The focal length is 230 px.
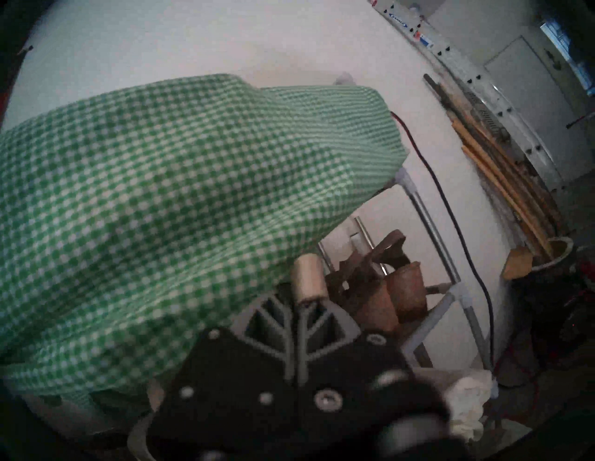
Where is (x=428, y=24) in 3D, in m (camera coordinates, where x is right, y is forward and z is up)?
(0.984, 1.319, 1.515)

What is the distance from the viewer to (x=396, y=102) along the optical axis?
3.259ft

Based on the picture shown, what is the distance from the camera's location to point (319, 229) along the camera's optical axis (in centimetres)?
13.9

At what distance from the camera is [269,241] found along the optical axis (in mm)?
116

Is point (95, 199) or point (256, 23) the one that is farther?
point (256, 23)

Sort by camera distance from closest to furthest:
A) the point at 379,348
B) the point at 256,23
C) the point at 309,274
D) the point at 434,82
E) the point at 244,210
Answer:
the point at 379,348
the point at 309,274
the point at 244,210
the point at 256,23
the point at 434,82

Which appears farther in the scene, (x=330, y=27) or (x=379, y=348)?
(x=330, y=27)

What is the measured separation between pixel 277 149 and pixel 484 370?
355 millimetres

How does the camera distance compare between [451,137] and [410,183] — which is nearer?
[410,183]

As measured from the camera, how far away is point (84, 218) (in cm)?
8.5

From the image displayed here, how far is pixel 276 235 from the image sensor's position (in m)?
0.119

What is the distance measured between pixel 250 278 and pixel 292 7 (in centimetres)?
140.9

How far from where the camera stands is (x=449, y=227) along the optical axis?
0.841 m

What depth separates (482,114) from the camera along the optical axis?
151.0cm

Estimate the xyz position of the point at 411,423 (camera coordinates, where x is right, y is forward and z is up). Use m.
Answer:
(0.027, 0.043, -0.045)

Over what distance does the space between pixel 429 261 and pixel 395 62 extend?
1.189 m

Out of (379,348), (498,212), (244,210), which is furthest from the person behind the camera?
(498,212)

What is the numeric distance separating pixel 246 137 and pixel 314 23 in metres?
1.274

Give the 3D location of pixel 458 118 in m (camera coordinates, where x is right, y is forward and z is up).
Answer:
(0.984, 1.216, 0.672)

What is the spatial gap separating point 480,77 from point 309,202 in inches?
73.67

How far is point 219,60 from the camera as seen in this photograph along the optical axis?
631 millimetres

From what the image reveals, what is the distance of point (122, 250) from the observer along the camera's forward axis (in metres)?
0.093

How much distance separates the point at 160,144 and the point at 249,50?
0.826 m
